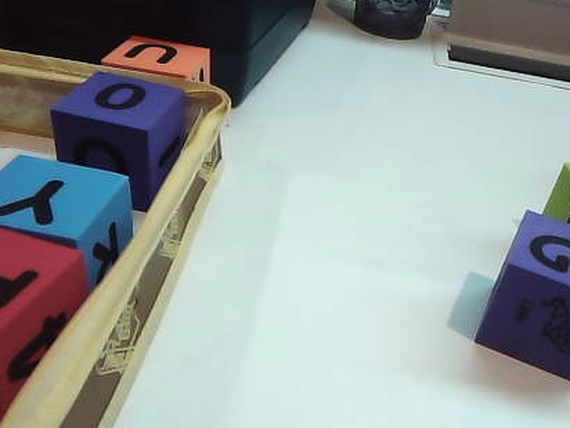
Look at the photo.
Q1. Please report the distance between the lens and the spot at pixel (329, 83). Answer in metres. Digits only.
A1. 0.527

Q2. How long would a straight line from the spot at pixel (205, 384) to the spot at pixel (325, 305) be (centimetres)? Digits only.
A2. 7.5

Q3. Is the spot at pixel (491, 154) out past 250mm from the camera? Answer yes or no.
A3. yes

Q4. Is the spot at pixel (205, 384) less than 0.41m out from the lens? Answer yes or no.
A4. yes

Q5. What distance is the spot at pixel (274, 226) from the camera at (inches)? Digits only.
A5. 13.9

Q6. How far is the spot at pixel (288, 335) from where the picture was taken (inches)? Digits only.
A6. 11.1

